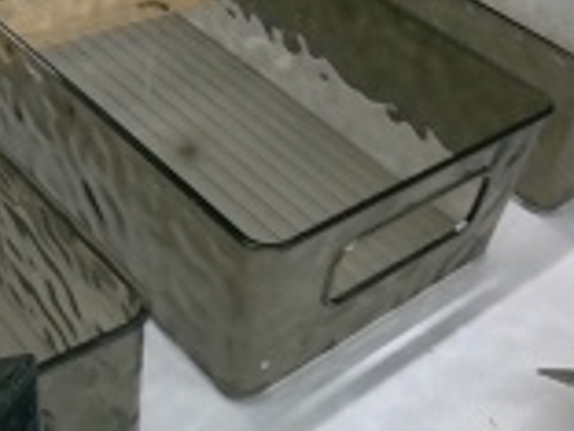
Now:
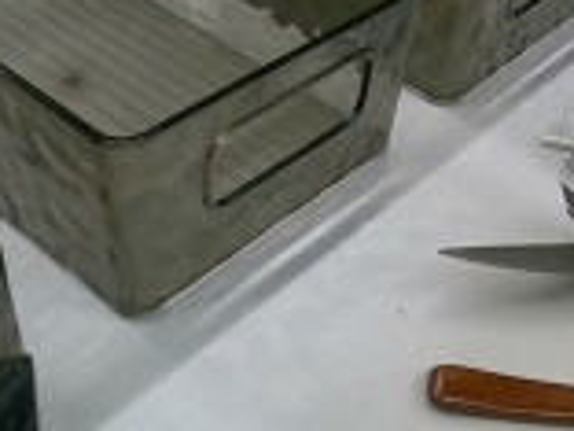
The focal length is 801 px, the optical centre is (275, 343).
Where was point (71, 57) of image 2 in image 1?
[187, 126]
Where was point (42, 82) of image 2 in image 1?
[158, 149]
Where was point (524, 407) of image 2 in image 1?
out of view
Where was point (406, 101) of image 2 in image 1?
[509, 209]
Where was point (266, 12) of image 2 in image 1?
[382, 107]
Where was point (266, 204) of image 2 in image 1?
[372, 301]
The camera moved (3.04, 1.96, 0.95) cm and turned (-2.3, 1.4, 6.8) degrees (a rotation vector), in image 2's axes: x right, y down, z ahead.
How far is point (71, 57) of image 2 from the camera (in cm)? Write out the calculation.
Same point in image 1: (187, 126)
Lens distortion: small
With the camera's turn undone = (187, 126) rotated by (2.3, -1.4, -6.8) degrees = (139, 104)
Parallax in x = 139 - 71 = 68 px
Pixels from centre = 139 - 275 = -136 px
Depth = (focal length * move right - pixels from centre * move ahead) / parallax = (801 * 3.04 - (-136) * 0.95) / 68 = (2435.04 - (-129.2)) / 68 = 2564.24 / 68 = 37.7 cm
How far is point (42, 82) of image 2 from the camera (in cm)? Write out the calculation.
Same point in image 1: (158, 149)
Lens distortion: small
With the camera's turn undone = (158, 149) rotated by (2.3, -1.4, -6.8) degrees = (112, 130)
Parallax in x = 112 - 42 = 70 px
Pixels from centre = 112 - 275 = -163 px
Depth = (focal length * move right - pixels from centre * move ahead) / parallax = (801 * 3.04 - (-163) * 0.95) / 70 = (2435.04 - (-154.85)) / 70 = 2589.89 / 70 = 37.0 cm
